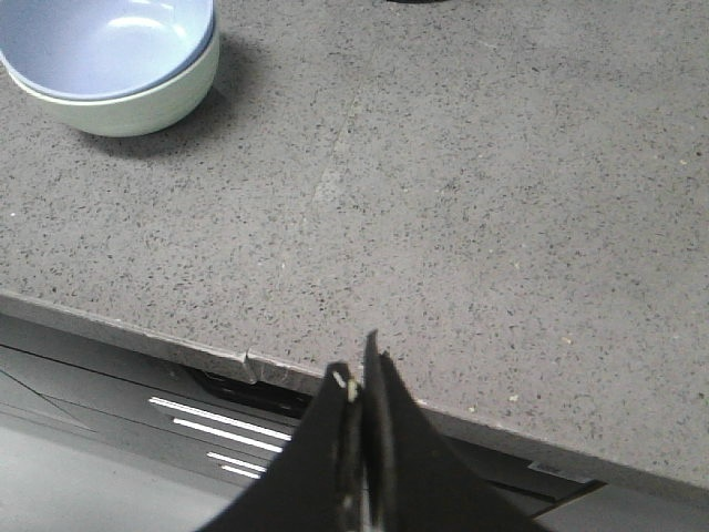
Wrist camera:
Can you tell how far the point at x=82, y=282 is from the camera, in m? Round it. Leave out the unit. 0.31
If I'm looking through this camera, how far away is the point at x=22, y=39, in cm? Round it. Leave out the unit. 34
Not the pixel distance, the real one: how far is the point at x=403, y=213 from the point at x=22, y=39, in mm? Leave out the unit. 262
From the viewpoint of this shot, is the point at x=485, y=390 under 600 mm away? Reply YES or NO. YES
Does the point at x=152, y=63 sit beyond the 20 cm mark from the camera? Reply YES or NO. YES
